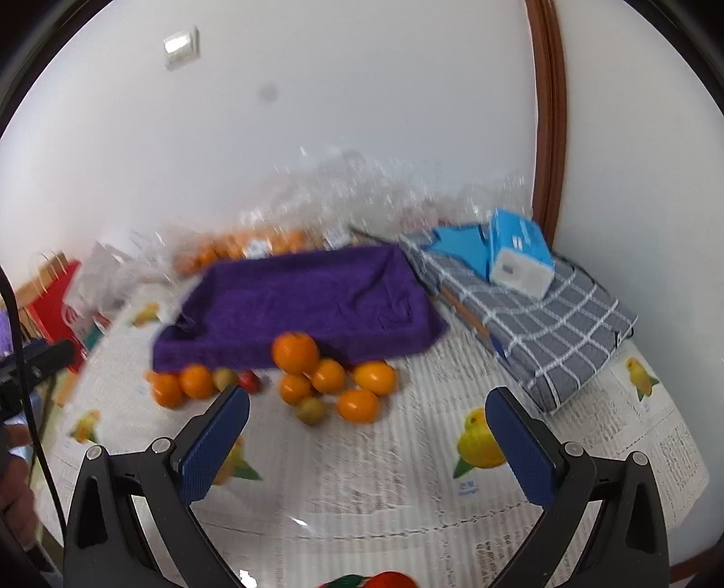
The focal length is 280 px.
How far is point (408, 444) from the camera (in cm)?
21.8
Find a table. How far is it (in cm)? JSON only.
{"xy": [384, 489], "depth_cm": 18.5}
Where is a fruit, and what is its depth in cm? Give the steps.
Position in the image: (294, 352)
Opposite edges: (295, 333), (295, 374)
Apparent size = 374 - 333 = 41 px
Real size ~ 3.8 cm
Depth = focal length * real size / apparent size = 280 * 3.8 / 41 = 26.0 cm
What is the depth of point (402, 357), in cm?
29.7
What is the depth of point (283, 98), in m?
0.418
